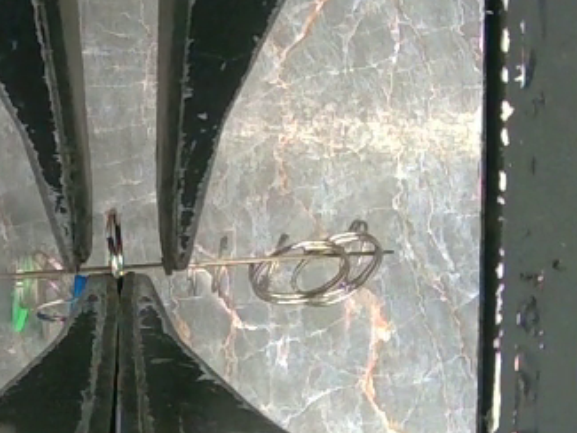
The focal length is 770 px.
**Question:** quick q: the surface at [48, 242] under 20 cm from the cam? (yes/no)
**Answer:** No

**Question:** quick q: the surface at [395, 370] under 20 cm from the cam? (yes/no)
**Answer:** No

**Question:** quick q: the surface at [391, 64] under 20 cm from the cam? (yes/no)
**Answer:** No

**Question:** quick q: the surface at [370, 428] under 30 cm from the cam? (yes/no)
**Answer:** No

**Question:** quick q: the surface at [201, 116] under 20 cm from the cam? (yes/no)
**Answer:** Yes

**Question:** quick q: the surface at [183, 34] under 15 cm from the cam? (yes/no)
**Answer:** Yes

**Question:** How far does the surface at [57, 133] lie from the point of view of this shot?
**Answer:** Roughly 11.1 cm.

